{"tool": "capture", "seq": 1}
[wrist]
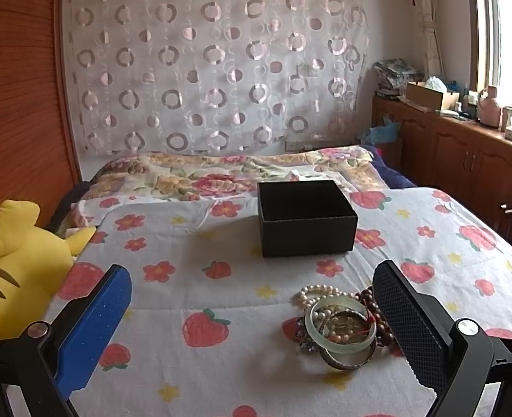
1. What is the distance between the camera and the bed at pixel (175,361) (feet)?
0.8
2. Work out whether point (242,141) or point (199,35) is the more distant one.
point (242,141)
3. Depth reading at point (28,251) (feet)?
1.7
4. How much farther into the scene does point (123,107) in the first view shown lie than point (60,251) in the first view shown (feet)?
4.5
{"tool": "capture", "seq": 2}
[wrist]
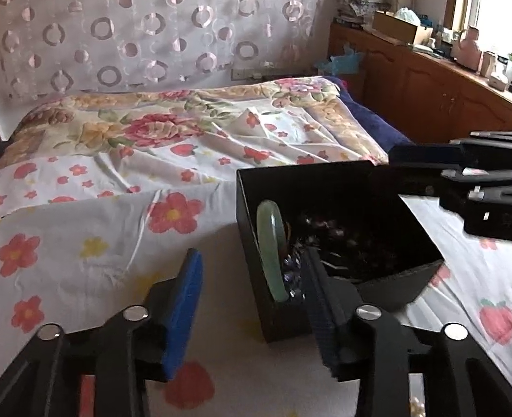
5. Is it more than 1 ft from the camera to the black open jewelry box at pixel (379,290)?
no
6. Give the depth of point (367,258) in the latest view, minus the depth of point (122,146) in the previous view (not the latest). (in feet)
-6.2
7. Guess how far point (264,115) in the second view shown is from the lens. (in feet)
3.5
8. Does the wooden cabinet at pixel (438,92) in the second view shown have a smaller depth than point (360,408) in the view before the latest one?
no
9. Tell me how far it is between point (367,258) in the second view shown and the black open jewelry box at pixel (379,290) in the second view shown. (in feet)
0.2
